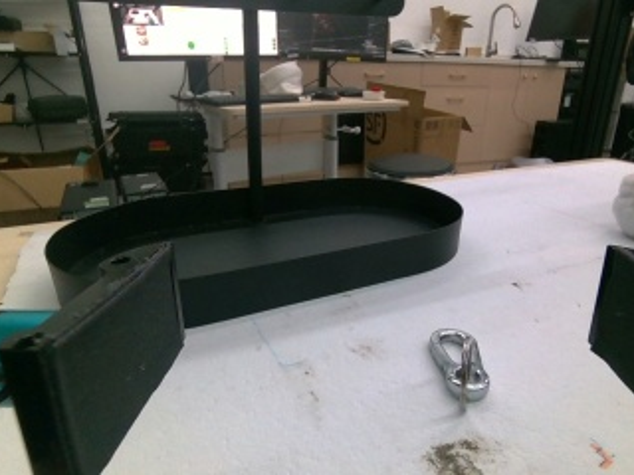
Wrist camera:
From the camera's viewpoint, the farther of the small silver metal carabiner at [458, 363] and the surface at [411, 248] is the surface at [411, 248].
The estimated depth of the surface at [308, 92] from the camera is 1882 millimeters.
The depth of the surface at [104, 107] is 2746 millimeters.
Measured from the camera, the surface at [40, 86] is 2649 millimeters away.
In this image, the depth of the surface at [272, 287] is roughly 250 millimeters.
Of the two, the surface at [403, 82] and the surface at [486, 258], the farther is the surface at [403, 82].
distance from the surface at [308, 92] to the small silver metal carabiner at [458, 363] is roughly 1818 millimeters
